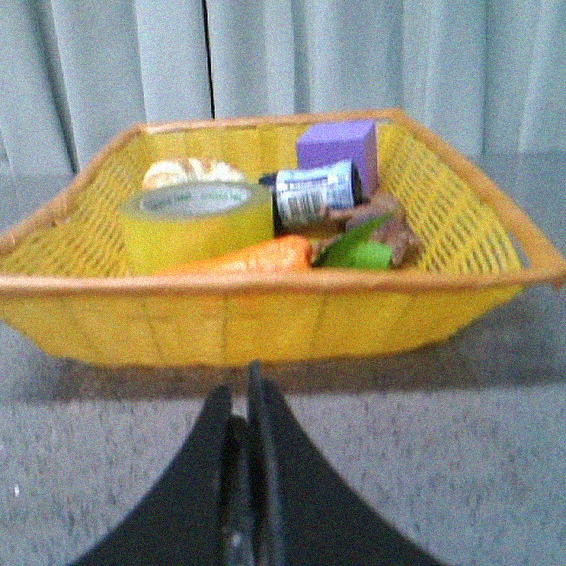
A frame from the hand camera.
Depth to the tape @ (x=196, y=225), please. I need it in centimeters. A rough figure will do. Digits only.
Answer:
37
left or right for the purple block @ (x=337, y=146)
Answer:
right
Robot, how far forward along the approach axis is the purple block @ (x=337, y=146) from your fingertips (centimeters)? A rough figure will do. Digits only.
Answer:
41
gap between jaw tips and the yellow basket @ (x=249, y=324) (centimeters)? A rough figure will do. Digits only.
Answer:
16
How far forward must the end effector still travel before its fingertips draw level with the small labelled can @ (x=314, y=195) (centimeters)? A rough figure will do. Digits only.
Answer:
35
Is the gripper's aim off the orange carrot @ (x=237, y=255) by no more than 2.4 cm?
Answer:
No.
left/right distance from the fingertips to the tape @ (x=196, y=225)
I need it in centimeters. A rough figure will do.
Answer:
left: 3
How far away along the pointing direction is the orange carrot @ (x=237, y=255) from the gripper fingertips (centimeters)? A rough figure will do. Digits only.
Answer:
23
